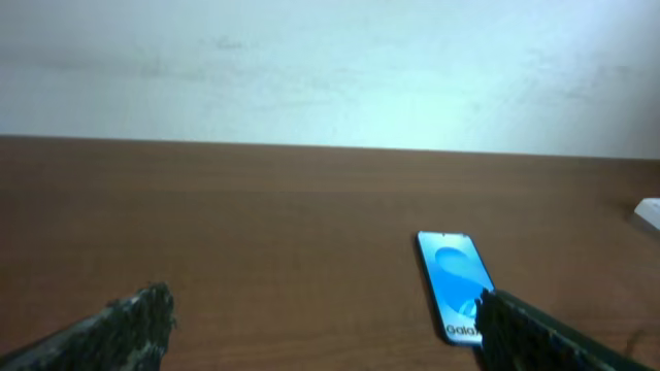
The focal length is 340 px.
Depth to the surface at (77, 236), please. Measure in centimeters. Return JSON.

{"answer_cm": 38.9}

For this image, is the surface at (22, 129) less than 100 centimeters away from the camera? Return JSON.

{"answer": true}

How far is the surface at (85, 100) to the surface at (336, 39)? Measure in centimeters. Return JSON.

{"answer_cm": 42.0}

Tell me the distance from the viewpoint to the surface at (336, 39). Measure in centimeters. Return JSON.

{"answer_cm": 53.7}

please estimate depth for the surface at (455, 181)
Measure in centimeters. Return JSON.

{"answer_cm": 58.4}

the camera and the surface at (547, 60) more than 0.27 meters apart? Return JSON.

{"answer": true}

